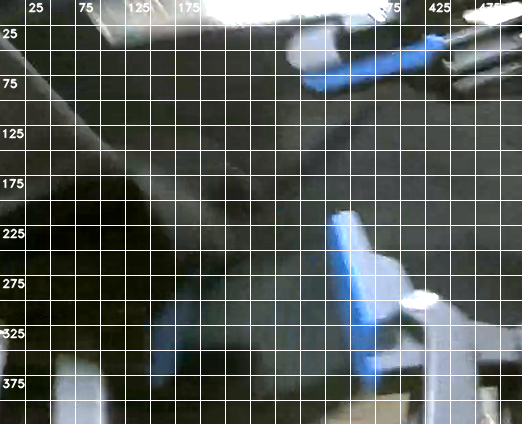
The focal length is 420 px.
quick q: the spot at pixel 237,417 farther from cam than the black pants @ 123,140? No
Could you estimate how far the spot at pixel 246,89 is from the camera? The camera is 21.6 cm from the spot at pixel 246,89.
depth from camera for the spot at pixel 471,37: Estimated at 15.2 cm.
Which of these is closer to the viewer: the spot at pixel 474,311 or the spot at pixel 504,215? The spot at pixel 474,311 is in front.
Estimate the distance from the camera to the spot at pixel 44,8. The depth is 19.8 cm.
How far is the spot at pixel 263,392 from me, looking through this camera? It's about 12.9 cm away.
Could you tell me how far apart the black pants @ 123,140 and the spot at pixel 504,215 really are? approx 21.1 cm
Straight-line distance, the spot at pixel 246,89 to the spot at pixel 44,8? Just about 12.9 cm.
